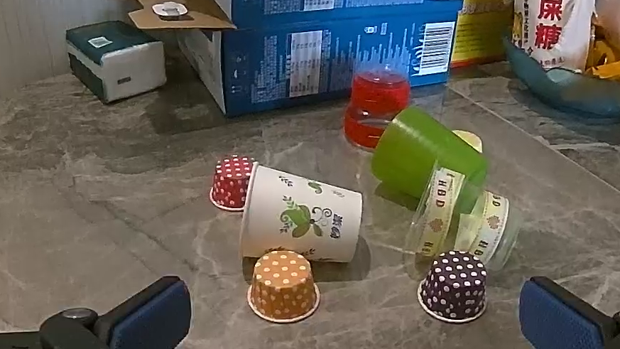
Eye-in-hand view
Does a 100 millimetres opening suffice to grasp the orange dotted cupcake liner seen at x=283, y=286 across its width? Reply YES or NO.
YES
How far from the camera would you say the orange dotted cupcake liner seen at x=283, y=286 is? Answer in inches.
It's 12.5 inches away.
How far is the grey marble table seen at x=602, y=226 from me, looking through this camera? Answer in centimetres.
Approximately 43.5 centimetres.
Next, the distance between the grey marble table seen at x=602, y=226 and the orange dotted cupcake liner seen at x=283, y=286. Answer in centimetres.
The distance is about 29.1 centimetres.
